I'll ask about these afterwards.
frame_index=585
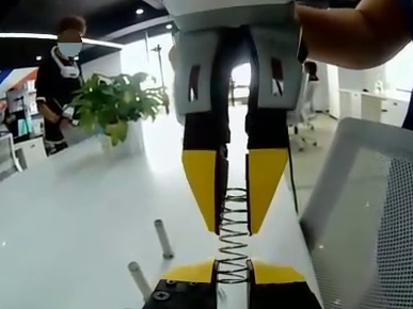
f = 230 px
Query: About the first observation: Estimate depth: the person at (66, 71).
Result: 116.2 centimeters
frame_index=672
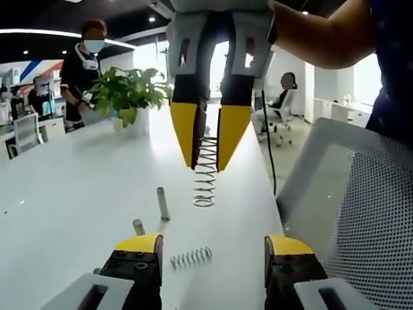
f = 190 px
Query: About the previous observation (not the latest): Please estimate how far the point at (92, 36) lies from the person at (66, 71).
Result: 402.2 centimeters
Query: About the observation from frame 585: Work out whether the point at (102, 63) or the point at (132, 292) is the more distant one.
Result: the point at (102, 63)
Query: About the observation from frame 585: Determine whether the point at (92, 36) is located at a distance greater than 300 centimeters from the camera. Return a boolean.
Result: true
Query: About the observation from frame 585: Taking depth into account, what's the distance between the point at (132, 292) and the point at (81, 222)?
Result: 23.6 centimeters
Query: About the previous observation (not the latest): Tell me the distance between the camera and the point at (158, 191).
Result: 49.8 centimeters
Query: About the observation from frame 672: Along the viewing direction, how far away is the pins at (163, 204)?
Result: 28.1 centimeters
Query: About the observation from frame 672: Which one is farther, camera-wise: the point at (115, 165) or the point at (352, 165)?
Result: the point at (115, 165)
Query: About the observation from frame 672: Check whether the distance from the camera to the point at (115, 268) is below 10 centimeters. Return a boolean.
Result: true
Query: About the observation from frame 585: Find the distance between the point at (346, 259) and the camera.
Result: 19.8 centimeters
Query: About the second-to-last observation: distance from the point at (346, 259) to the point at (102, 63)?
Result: 606.3 centimeters
